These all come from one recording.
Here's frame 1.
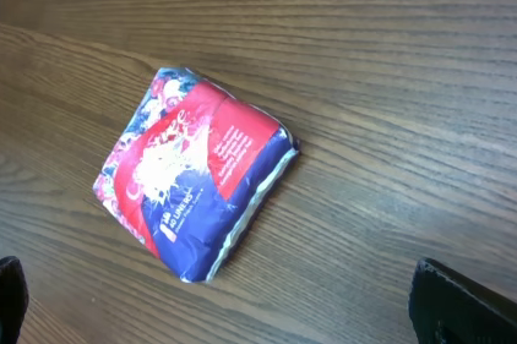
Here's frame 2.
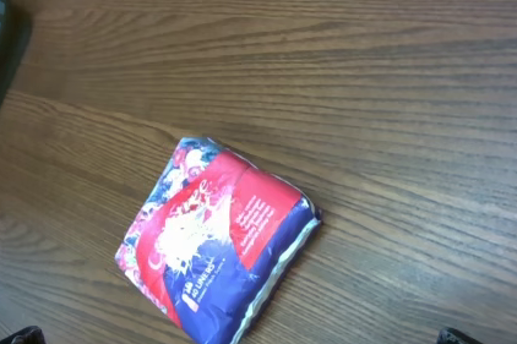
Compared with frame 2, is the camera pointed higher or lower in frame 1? lower
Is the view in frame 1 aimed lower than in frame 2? yes
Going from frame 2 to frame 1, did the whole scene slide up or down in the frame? up
